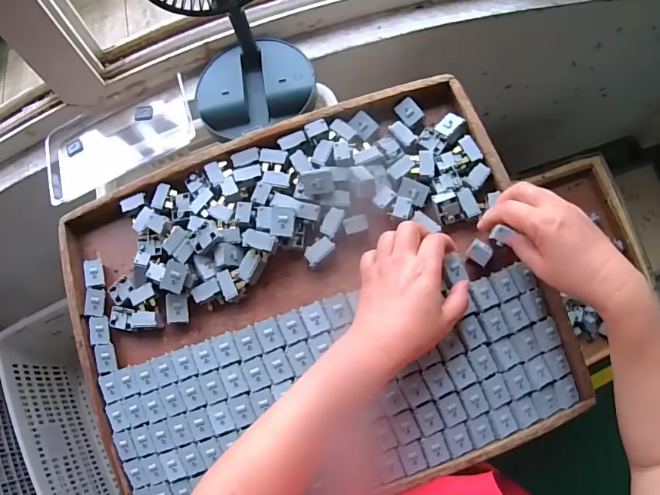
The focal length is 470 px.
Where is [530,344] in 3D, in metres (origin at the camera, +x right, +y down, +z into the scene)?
(0.196, 0.096, 0.423)

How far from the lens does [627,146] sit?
61.79 inches

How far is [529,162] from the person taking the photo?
127.8cm

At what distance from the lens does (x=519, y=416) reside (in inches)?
15.91

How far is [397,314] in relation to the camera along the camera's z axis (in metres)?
0.365

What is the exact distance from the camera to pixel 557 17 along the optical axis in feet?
2.230

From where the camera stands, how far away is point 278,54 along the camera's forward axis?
1.980 feet

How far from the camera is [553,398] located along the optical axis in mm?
408

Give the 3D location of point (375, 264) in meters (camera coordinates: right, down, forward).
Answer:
(0.041, 0.015, 0.412)

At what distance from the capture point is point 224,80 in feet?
1.956

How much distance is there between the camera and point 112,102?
2.044 feet
